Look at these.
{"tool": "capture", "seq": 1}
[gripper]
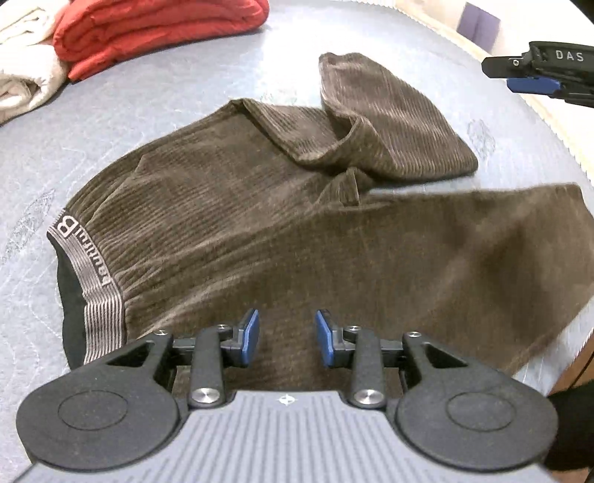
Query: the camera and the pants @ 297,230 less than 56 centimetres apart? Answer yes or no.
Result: yes
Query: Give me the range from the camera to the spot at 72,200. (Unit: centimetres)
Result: The depth is 24.8 centimetres.
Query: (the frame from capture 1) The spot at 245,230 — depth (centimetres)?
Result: Approximately 25.2 centimetres.
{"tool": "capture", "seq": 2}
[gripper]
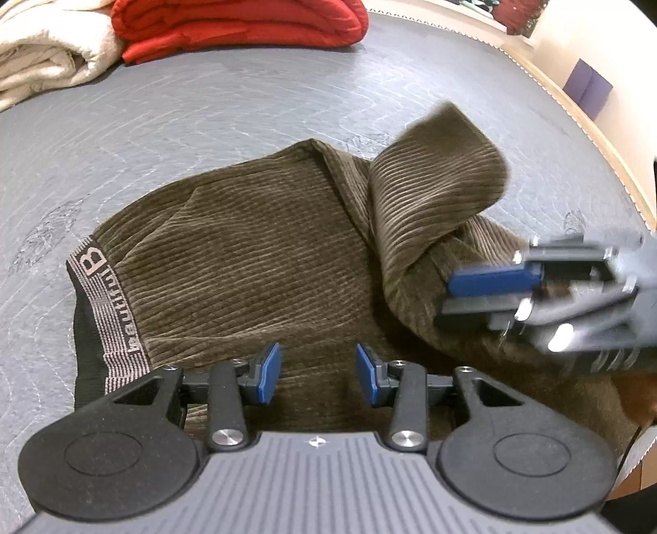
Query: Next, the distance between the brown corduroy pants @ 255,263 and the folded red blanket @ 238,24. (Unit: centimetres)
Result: Best guess: 55.9 centimetres.
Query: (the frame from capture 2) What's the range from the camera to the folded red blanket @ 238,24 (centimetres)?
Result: Roughly 46.3 centimetres from the viewpoint.
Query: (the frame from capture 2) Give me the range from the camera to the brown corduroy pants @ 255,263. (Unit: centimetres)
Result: It's about 26.8 centimetres away.
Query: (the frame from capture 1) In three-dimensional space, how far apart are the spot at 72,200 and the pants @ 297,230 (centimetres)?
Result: About 26.5 centimetres.
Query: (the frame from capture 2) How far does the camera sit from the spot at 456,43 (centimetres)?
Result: That's 81.6 centimetres.
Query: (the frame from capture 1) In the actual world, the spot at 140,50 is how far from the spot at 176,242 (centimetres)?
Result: It comes to 61.2 centimetres.
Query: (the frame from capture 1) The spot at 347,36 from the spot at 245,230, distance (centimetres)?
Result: Somewhere around 70.0 centimetres.
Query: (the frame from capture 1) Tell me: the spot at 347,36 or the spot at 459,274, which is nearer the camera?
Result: The spot at 459,274, by the look of it.
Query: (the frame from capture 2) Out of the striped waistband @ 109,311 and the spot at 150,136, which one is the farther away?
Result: I think the spot at 150,136.
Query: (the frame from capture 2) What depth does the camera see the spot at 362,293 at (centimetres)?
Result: 26.0 centimetres, roughly.
